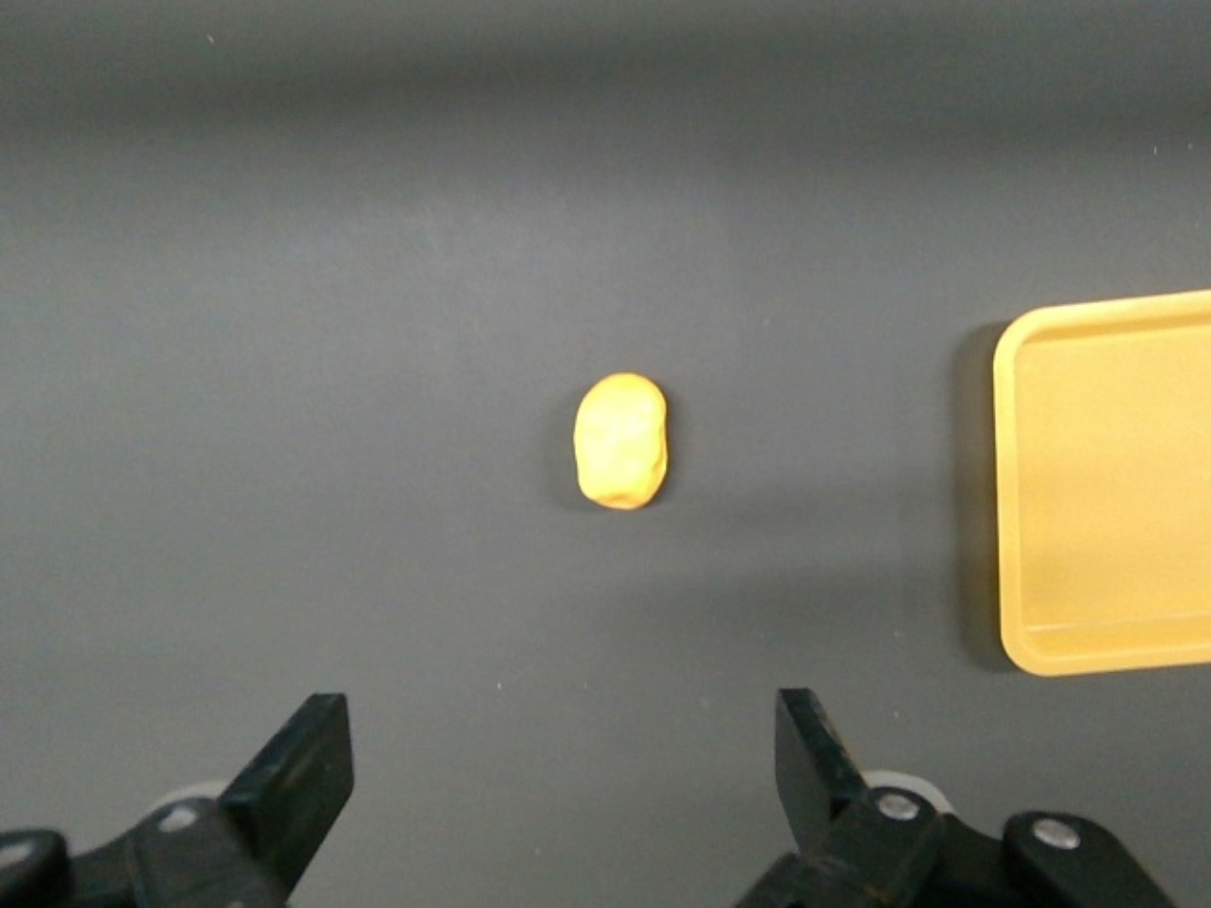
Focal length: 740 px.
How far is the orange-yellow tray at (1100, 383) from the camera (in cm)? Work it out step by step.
Physical span ≈ 26.1 cm
Edge pixels: (1102, 303), (1102, 670)
Span in the image = 670 - 303 = 367 px
Distance from the camera = focal length · physical span / span in the image = 740 · 26.1 / 367 = 52.6 cm
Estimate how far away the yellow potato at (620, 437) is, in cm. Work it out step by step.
Physical span ≈ 9.2 cm
Edge pixels: (620, 373), (620, 507)
Span in the image = 507 - 373 = 134 px
Distance from the camera = focal length · physical span / span in the image = 740 · 9.2 / 134 = 50.8 cm
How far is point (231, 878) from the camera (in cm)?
8.6
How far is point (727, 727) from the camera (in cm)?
56.8
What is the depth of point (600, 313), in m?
0.523
